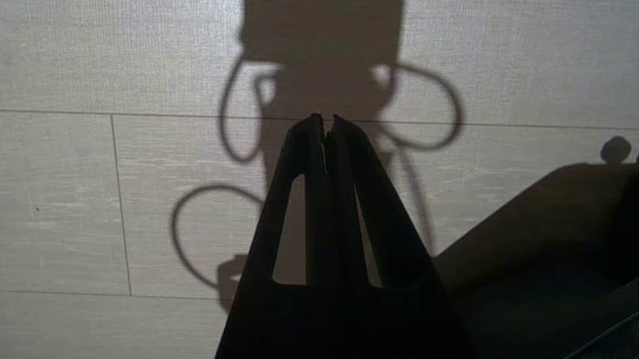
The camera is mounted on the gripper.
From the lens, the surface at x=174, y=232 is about 48 centimeters away.
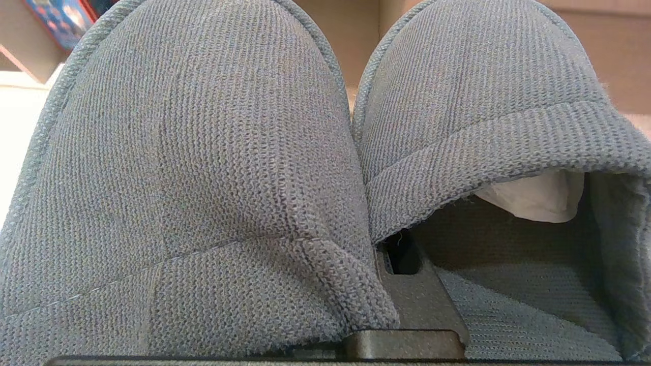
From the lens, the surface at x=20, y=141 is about 80 centimeters away.
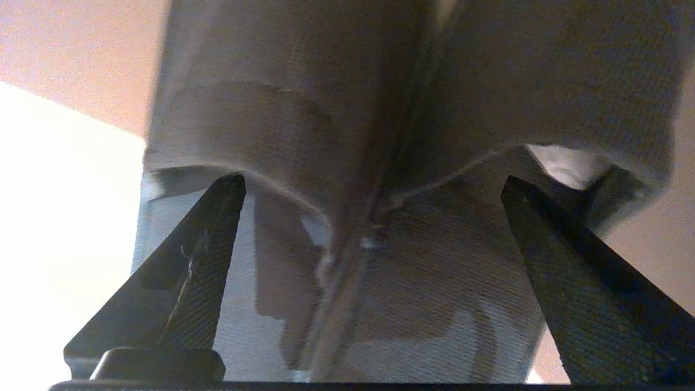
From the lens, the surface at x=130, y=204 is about 14 centimeters away.
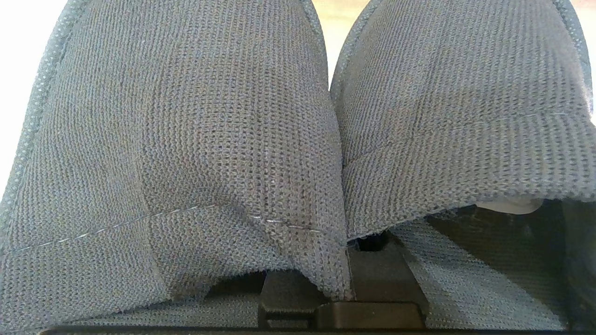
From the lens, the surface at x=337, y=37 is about 54 centimeters away.
